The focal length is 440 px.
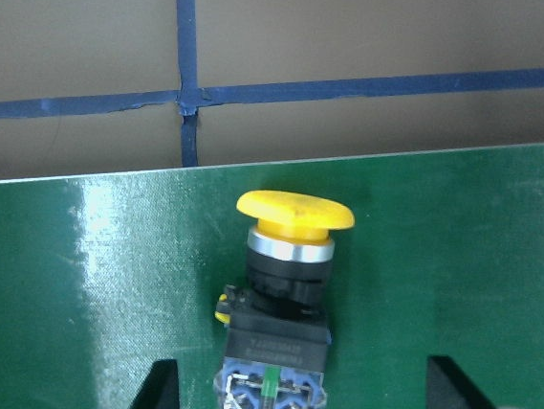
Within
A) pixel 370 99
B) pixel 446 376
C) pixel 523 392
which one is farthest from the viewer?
pixel 370 99

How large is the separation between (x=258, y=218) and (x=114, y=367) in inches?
3.25

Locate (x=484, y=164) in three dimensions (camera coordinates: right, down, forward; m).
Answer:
(0.081, -0.015, 0.170)

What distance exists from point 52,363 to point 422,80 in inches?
8.70

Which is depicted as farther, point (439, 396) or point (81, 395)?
point (81, 395)

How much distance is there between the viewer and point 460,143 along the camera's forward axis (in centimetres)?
23.9

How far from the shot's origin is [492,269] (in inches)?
6.68

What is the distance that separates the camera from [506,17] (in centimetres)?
23.9

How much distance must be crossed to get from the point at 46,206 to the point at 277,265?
9.5 cm

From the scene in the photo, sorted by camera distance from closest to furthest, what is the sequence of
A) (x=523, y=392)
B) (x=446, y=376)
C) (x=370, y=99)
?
(x=446, y=376) < (x=523, y=392) < (x=370, y=99)

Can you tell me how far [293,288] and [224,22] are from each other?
155 mm

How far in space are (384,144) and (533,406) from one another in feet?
0.45

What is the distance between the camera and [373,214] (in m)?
0.17

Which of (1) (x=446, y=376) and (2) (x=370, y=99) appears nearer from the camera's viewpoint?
(1) (x=446, y=376)

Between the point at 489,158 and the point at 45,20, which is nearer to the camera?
the point at 489,158

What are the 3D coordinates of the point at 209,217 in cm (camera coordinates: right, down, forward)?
(-2.4, 0.5, 17.4)

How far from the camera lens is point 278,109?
0.789 ft

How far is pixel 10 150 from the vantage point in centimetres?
24.3

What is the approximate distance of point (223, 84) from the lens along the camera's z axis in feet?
0.79

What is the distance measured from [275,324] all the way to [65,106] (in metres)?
0.17

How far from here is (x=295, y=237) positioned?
161 mm

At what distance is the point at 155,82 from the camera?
0.24 metres

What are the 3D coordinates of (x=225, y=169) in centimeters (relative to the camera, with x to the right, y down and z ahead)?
(-1.8, -1.4, 17.2)
